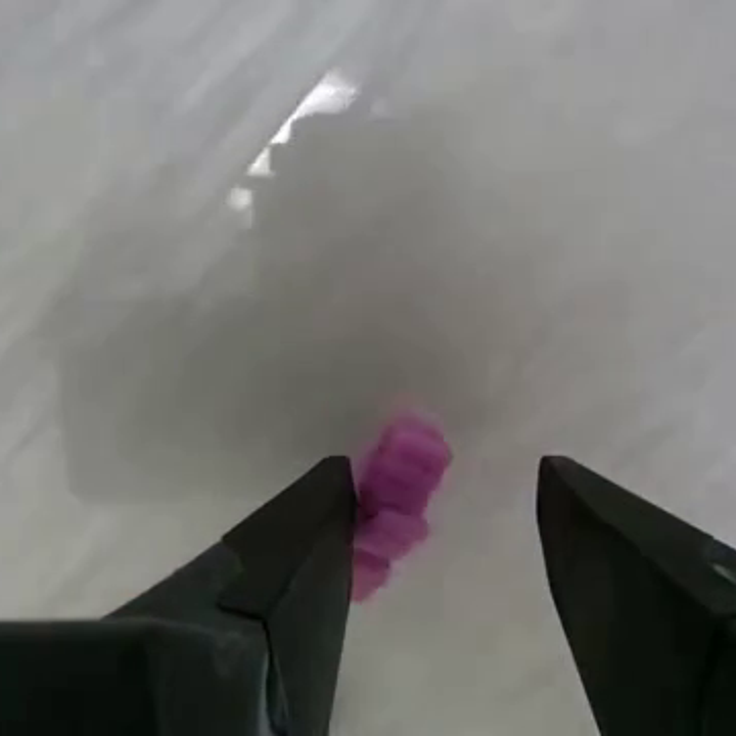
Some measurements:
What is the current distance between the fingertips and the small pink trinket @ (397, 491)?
8 mm
